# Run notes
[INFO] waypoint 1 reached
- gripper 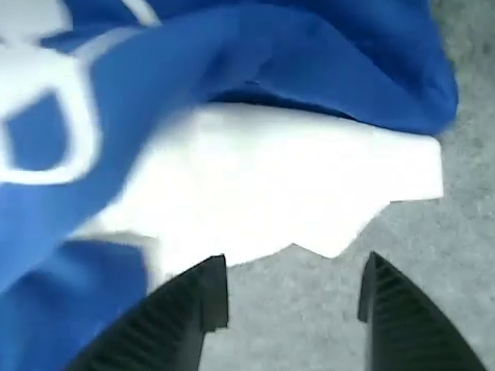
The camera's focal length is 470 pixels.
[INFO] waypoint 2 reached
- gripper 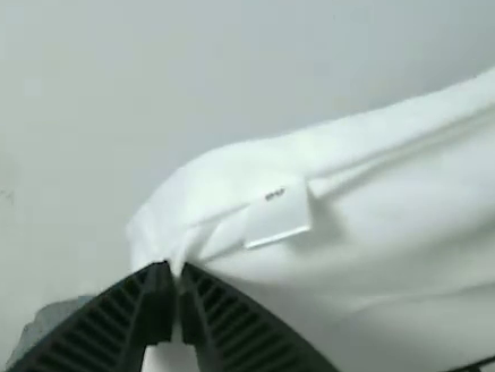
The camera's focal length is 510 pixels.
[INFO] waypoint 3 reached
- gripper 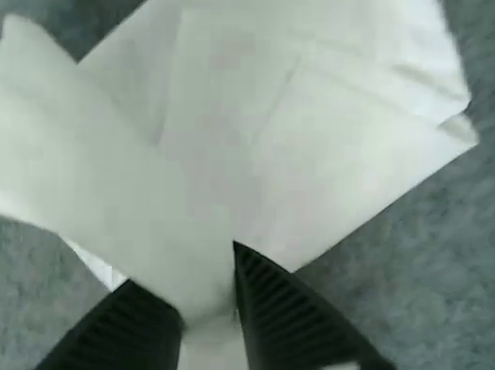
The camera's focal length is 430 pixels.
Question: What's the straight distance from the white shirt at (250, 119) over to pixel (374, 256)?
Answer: 3.7 inches.

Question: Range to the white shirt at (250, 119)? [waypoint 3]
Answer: 7.7 inches.

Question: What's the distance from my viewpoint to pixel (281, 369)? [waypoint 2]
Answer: 3.7 inches.

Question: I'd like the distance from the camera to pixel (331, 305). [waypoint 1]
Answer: 8.9 inches.

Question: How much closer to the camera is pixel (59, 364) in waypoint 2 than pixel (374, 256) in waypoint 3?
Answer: 5.2 inches.

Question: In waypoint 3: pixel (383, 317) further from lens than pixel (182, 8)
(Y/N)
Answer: Y.

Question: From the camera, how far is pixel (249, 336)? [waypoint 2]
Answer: 4.1 inches.

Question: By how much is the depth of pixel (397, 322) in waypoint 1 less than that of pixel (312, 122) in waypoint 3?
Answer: 3.9 inches.

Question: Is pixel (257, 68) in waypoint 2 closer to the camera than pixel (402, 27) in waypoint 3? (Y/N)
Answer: N.

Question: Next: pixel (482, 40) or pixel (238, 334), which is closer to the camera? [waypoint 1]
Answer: Pixel (482, 40).

